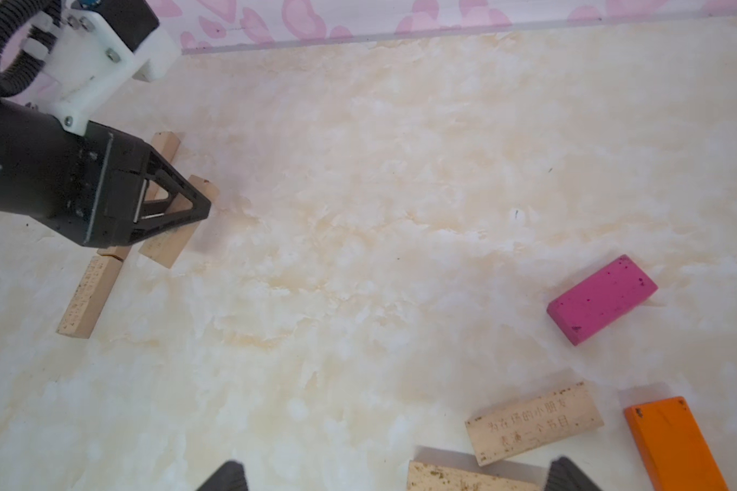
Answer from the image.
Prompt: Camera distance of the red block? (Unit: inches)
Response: around 9.3 in

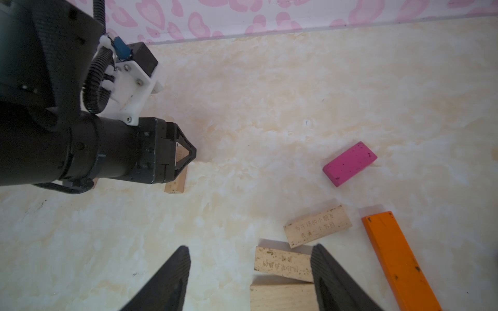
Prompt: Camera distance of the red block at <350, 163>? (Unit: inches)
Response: around 9.0 in

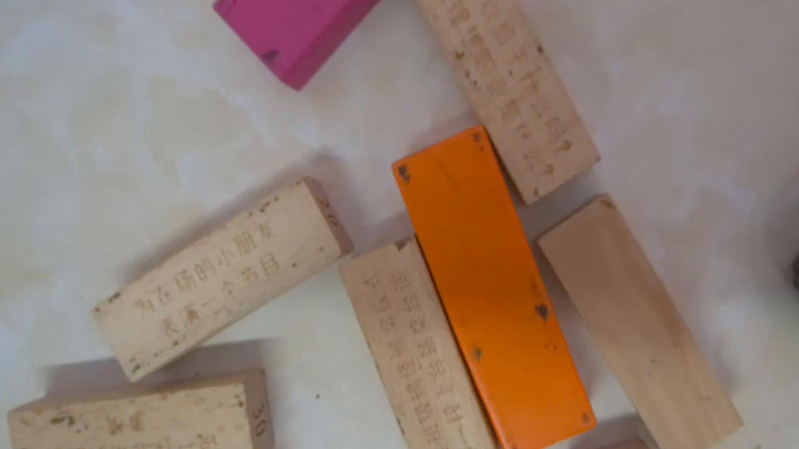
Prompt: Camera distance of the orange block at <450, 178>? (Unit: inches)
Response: around 5.9 in

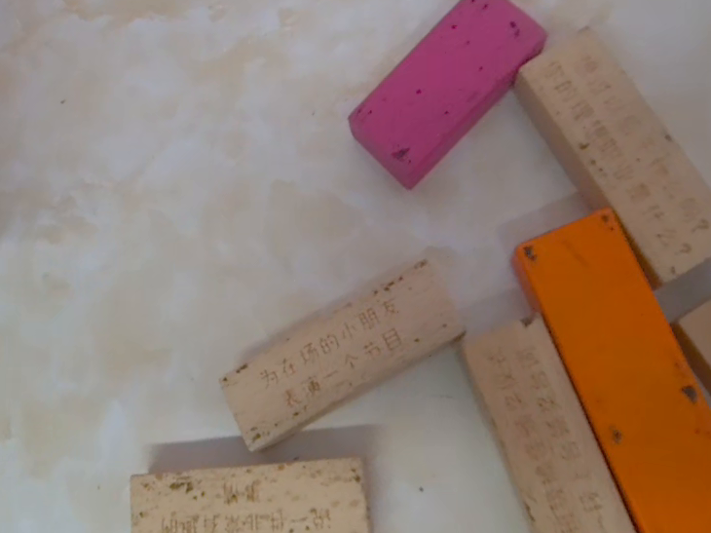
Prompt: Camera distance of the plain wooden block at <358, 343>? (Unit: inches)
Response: around 8.0 in

